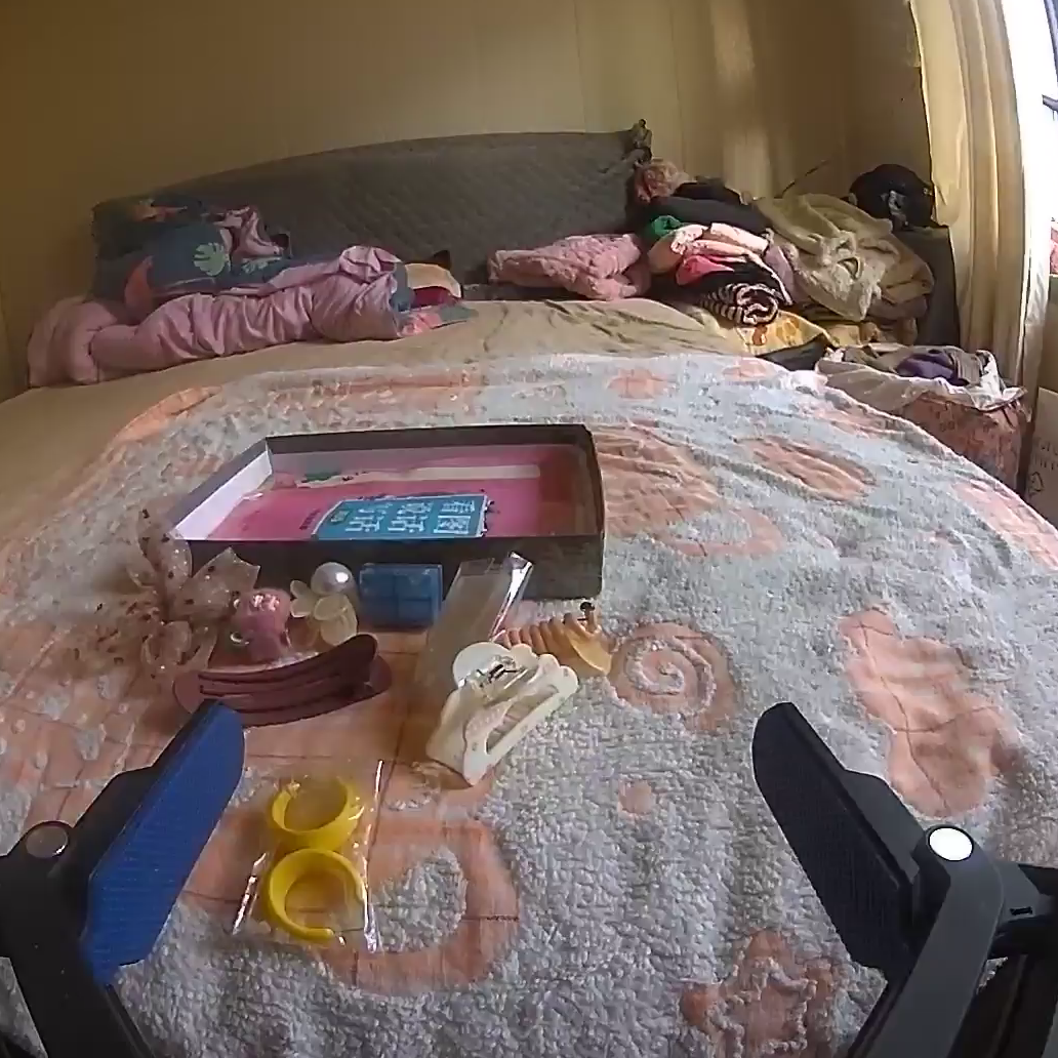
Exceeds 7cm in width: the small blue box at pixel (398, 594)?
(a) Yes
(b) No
(b) No
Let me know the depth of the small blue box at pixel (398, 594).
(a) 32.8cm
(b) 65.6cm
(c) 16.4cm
(a) 32.8cm
